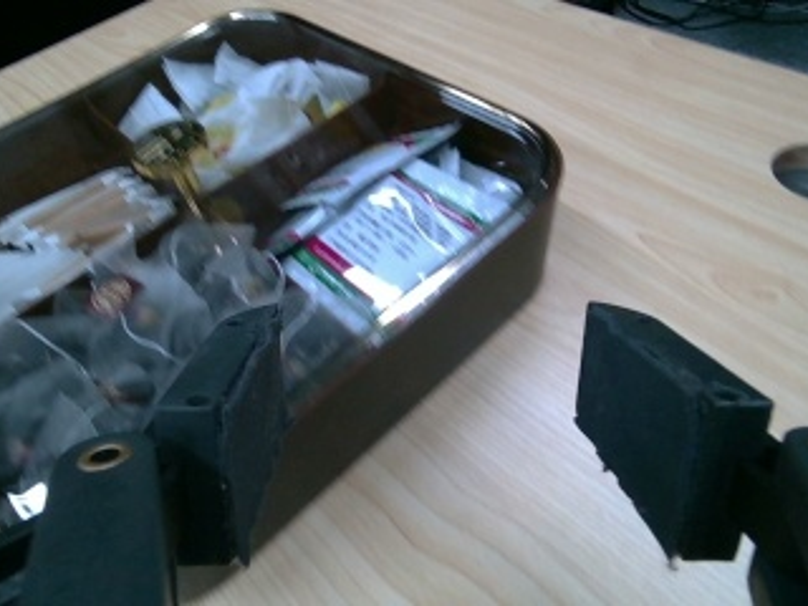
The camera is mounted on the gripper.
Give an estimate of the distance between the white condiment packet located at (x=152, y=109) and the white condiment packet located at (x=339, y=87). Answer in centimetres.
10.9
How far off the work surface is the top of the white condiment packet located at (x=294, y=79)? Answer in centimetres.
5.8
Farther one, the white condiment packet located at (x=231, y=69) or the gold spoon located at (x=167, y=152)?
white condiment packet
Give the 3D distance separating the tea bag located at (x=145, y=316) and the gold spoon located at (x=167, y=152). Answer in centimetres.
7.0
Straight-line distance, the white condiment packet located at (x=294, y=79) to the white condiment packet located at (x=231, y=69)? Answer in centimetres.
5.7
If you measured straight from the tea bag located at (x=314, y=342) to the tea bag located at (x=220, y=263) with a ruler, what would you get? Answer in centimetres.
5.5
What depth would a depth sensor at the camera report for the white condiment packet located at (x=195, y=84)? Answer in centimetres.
32.7
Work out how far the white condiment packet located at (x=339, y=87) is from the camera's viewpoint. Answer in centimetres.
31.2
